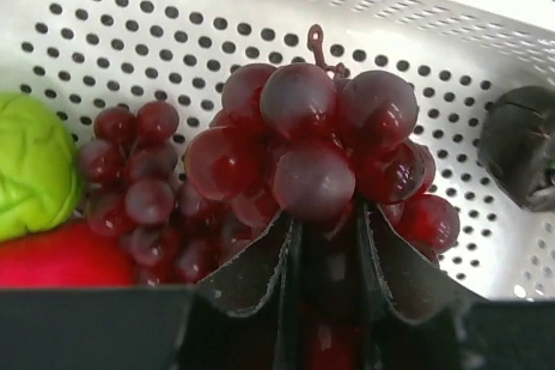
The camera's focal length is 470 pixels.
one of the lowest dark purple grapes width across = 2.1 centimeters
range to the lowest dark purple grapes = 12.3 centimeters
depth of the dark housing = 3.0 centimeters
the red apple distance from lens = 20.4 centimeters
